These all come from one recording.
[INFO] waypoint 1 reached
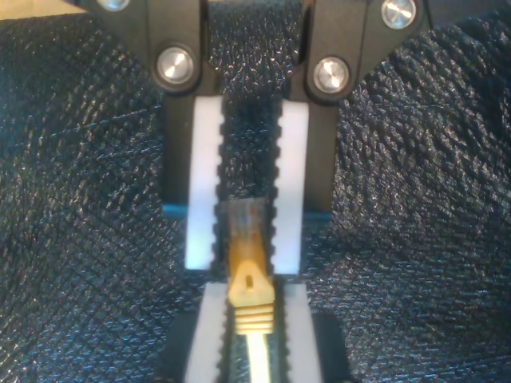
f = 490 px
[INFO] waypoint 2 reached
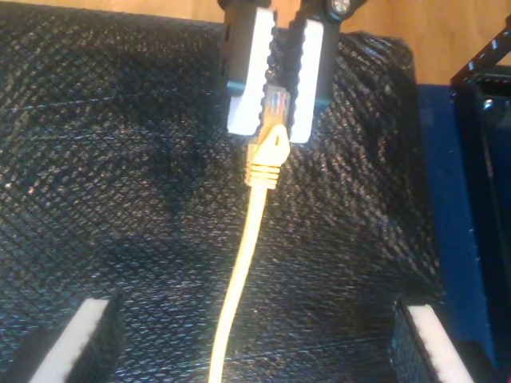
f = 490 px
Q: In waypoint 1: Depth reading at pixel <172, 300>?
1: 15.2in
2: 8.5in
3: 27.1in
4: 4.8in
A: 1: 15.2in
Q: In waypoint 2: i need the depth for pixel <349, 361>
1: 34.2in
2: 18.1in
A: 2: 18.1in
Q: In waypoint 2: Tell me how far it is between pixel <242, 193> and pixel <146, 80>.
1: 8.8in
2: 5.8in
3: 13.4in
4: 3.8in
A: 2: 5.8in
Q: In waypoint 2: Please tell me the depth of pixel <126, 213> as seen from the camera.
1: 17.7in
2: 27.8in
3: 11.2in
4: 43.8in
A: 1: 17.7in
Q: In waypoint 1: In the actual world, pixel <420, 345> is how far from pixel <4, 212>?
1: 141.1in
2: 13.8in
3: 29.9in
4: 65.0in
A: 2: 13.8in
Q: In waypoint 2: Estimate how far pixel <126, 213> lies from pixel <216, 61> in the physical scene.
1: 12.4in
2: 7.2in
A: 2: 7.2in
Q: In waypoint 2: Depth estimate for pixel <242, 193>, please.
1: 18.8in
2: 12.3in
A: 1: 18.8in
